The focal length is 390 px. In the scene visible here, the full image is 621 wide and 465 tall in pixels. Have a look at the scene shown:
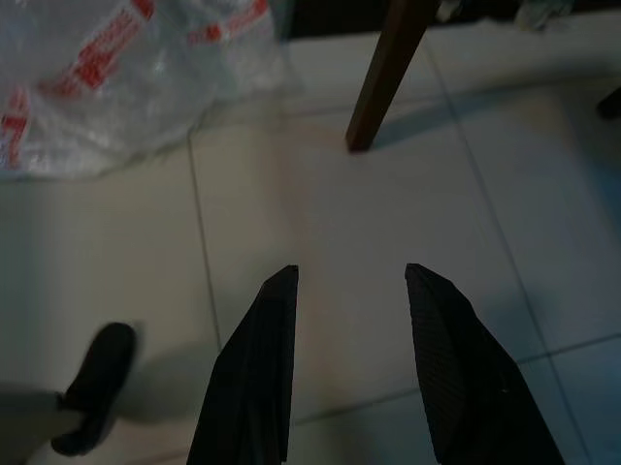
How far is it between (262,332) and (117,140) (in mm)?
737

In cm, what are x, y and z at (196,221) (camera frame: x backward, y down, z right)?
(-72.9, -1.0, -20.5)

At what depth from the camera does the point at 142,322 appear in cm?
66.9

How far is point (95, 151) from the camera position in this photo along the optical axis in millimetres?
714

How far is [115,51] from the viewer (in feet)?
2.06

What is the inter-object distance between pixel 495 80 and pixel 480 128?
134 mm

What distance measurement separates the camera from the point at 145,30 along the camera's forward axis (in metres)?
0.64

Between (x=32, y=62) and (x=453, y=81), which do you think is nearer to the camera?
(x=32, y=62)

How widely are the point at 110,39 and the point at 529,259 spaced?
2.775 ft

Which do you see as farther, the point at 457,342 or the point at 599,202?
the point at 599,202

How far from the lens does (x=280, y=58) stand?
2.747ft

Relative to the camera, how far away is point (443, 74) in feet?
2.94

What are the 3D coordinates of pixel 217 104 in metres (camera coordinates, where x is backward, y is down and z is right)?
(-0.793, -0.244, -0.181)

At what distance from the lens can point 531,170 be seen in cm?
85.1

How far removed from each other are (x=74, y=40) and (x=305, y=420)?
68.4 centimetres

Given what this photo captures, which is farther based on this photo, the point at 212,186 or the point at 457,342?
the point at 212,186

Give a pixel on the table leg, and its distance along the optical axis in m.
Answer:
(388,73), 0.615 m

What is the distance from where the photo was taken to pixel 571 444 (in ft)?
2.26
